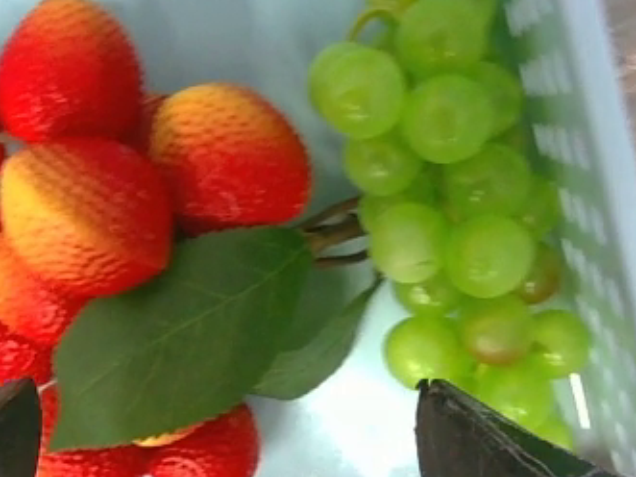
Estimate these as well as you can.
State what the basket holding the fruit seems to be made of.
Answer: The basket seems to be made of plastic.
Camera-wise, the green leaf @ (187, 341) or the spot at pixel (312, 247), which is closer?
Answer: the green leaf @ (187, 341)
Along the camera's viewing axis, how much farther is the spot at pixel (143, 24) than the spot at pixel (425, 376)?
Answer: about 48 millimetres
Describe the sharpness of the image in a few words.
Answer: Somewhat soft and slightly blurry.
What's the distance from my viewpoint to the spot at pixel (435, 285)?
Answer: about 179 millimetres
What depth would a depth sensor at the camera report for the spot at pixel (429, 124)?
Answer: about 164 millimetres
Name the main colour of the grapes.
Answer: The grapes are mostly light green.
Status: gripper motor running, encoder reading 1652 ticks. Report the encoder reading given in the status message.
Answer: The encoder reading is 1652 ticks.
